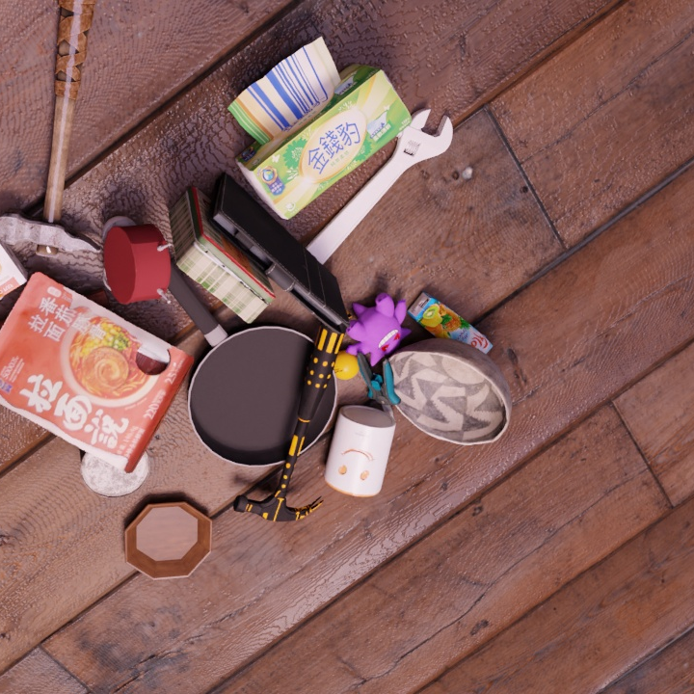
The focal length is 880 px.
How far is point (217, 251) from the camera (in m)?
1.008
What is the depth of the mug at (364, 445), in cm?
123.4
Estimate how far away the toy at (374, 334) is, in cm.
118.9
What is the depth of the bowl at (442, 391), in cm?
119.8
